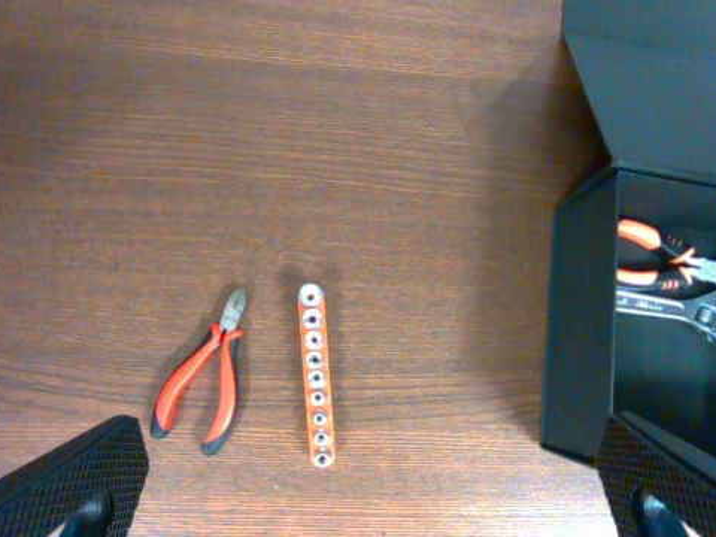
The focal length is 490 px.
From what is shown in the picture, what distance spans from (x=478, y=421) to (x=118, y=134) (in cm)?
34.0

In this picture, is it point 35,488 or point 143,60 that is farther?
point 143,60

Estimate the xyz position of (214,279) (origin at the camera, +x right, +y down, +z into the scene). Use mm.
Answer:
(-103, 8, 351)

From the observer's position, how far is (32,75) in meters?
0.379

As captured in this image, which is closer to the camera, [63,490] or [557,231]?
[63,490]

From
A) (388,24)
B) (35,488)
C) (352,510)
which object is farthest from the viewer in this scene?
(388,24)

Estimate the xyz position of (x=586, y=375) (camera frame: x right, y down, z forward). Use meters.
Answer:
(0.143, 0.067, 0.295)

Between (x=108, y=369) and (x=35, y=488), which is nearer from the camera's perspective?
(x=35, y=488)

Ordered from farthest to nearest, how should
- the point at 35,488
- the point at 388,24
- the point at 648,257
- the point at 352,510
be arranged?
1. the point at 388,24
2. the point at 648,257
3. the point at 352,510
4. the point at 35,488

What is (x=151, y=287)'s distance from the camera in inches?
13.68

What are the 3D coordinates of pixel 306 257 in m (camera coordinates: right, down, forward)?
(-0.037, -0.008, 0.357)

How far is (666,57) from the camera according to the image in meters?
0.408

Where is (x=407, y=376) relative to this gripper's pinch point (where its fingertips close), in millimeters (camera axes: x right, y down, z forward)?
(33, 43, 247)

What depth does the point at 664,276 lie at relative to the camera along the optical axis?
1.143ft

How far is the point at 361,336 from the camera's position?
1.137ft

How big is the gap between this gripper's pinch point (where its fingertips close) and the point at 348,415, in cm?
24.9

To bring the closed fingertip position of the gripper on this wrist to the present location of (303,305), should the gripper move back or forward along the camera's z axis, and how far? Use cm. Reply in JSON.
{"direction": "forward", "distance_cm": 23.3}

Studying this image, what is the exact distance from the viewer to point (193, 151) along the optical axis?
37.1cm

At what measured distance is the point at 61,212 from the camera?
357 millimetres

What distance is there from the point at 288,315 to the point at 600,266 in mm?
213

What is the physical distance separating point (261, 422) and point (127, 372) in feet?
0.321

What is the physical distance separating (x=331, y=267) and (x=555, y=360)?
6.78 inches

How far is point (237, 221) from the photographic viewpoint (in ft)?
1.184

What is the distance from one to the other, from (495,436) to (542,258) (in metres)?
0.136

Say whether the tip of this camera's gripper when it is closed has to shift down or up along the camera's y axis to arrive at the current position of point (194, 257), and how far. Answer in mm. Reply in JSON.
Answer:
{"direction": "up", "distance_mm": 42}

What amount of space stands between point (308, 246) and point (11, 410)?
0.224 metres

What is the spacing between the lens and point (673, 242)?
356 millimetres
